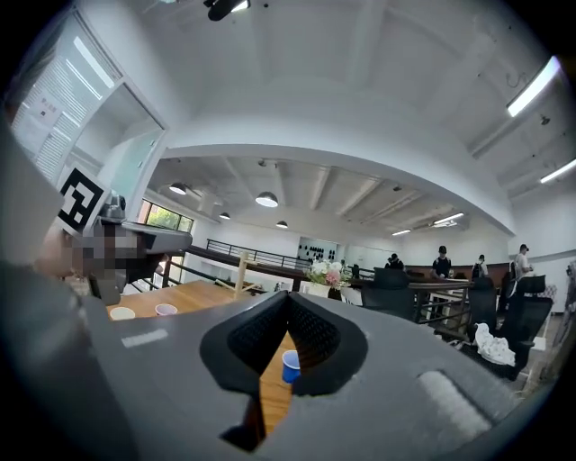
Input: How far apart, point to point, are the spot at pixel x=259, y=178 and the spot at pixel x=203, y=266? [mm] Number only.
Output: 5916
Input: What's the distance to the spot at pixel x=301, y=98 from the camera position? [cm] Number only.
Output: 142.0
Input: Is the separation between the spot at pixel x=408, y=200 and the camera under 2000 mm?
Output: No
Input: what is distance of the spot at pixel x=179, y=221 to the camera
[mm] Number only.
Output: 5414
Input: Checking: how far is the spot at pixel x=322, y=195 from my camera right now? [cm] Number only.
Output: 527.7
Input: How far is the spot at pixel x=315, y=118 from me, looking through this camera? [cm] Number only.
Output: 131.6
